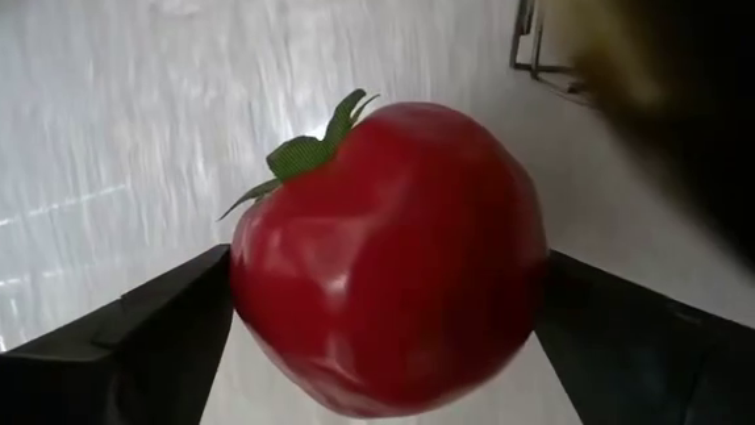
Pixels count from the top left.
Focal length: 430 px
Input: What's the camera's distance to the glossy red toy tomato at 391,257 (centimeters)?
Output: 7.3 centimeters
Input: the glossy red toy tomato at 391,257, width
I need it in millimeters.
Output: 64 millimeters
